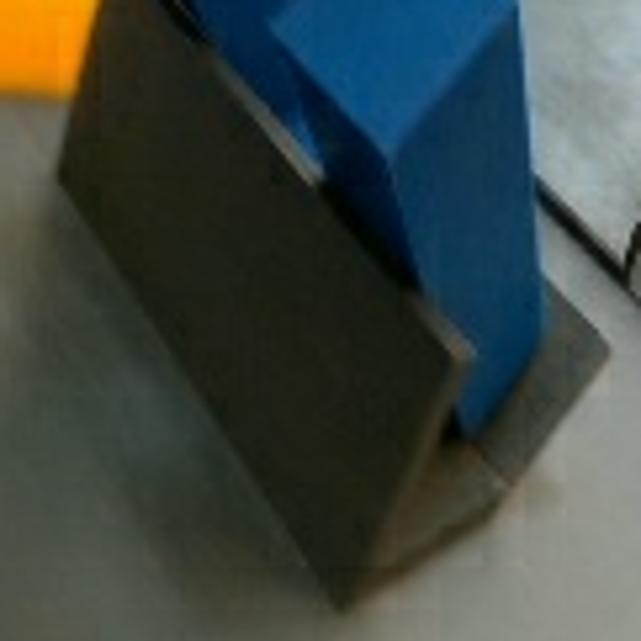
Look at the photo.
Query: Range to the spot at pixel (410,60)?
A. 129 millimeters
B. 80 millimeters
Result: A. 129 millimeters
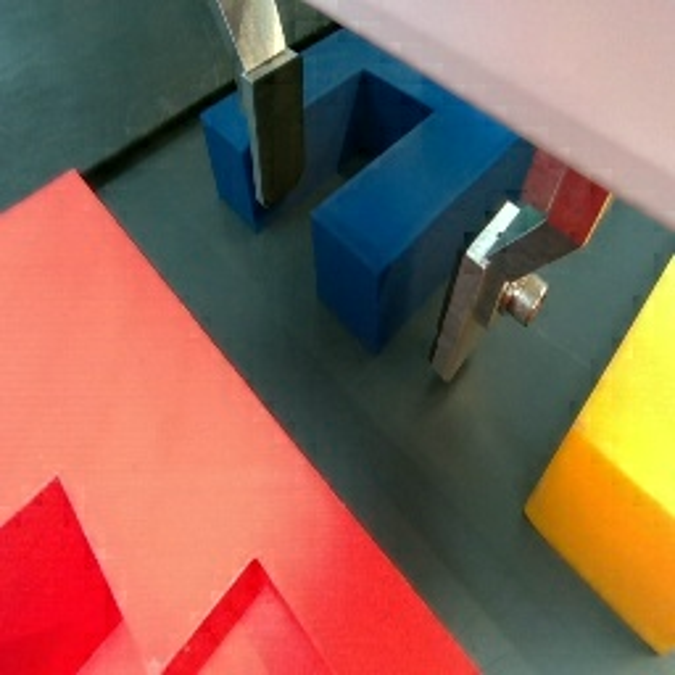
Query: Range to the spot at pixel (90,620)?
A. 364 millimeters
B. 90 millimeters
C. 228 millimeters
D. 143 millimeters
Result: B. 90 millimeters
